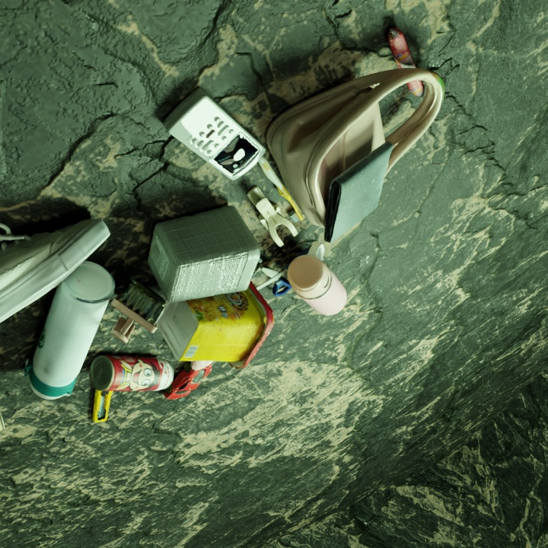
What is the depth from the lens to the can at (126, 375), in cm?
108.8
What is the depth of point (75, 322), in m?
0.874
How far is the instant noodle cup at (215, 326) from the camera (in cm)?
96.1
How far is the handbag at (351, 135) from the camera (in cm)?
89.1
